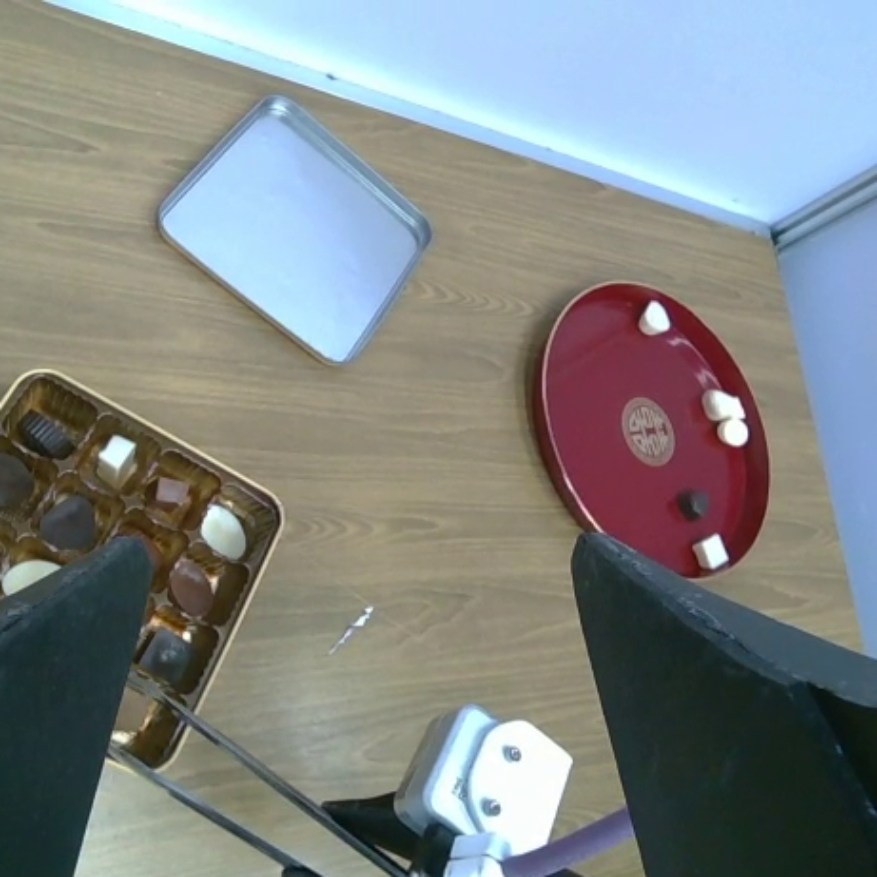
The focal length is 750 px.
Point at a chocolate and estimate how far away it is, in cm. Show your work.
Location: (40, 432)
Endpoints: (21, 421), (70, 453)
Span in pixels = √((70 − 21)² + (453 − 421)²) = 59 px
Actual span ≈ 3.4 cm
Distance from the camera = focal length × actual span ÷ span in pixels = 750 × 3.4 ÷ 59 = 43.2 cm
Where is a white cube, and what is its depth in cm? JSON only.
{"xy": [712, 552], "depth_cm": 71.0}
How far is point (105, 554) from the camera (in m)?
0.128
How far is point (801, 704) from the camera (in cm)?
7.2
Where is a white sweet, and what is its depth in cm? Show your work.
Location: (116, 457)
Endpoints: (103, 480), (130, 440)
Span in pixels = √((130 − 103)² + (480 − 440)²) = 48 px
Actual span ≈ 2.9 cm
Distance from the camera = focal length × actual span ÷ span in pixels = 750 × 2.9 ÷ 48 = 45.3 cm
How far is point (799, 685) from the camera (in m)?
0.073
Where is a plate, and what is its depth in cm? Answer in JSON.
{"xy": [628, 438], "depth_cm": 72.0}
